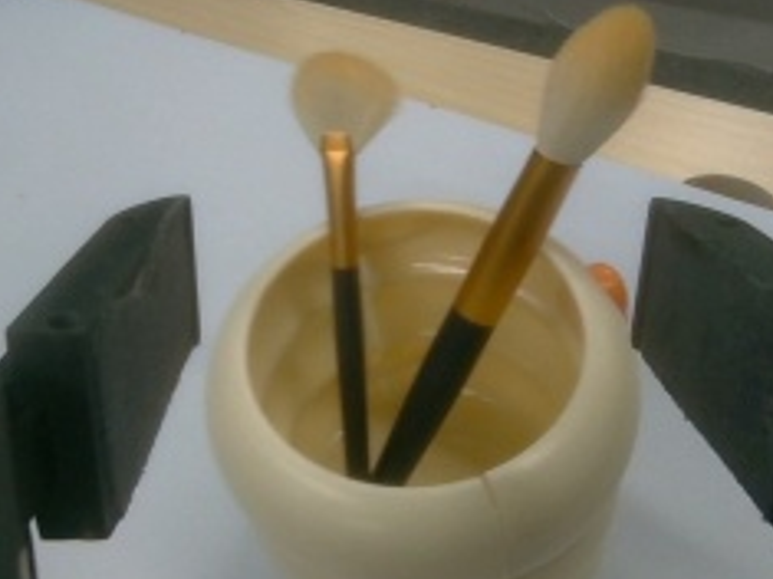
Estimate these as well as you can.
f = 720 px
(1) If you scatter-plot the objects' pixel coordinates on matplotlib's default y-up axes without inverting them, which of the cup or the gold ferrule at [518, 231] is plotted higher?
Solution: The cup
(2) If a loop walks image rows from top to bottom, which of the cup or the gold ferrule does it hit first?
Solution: The gold ferrule
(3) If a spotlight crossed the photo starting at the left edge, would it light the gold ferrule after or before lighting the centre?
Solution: After
